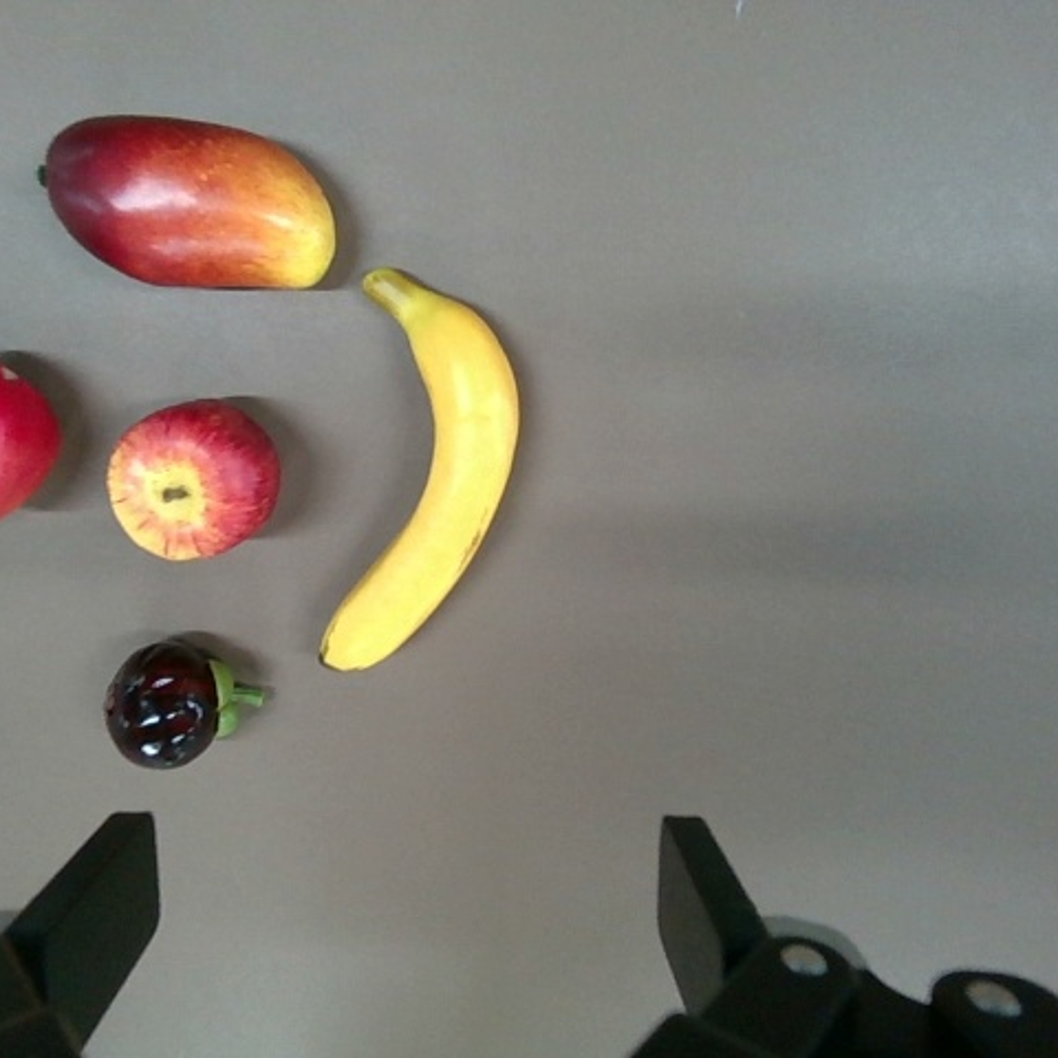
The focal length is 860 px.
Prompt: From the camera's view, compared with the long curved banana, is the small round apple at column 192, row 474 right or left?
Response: left

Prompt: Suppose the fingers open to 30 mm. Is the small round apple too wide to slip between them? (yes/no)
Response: yes

